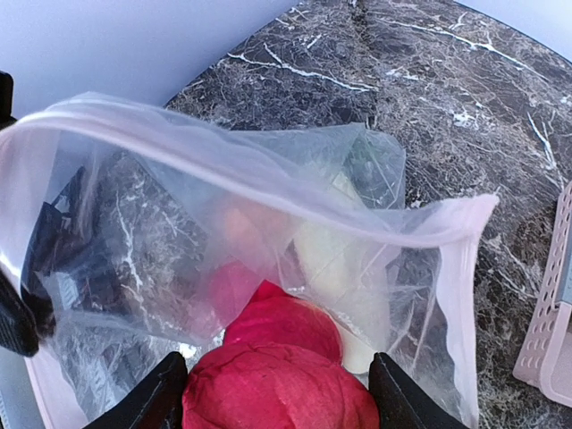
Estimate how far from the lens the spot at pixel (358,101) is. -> ~35.9 cm.
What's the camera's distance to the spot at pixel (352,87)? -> ~37.1 cm.
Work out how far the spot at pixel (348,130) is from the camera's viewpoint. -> ~34.5 cm.
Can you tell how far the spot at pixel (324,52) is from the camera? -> ~41.6 cm.
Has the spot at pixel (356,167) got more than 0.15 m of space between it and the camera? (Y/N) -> Y.
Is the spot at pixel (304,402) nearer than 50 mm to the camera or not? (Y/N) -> N.
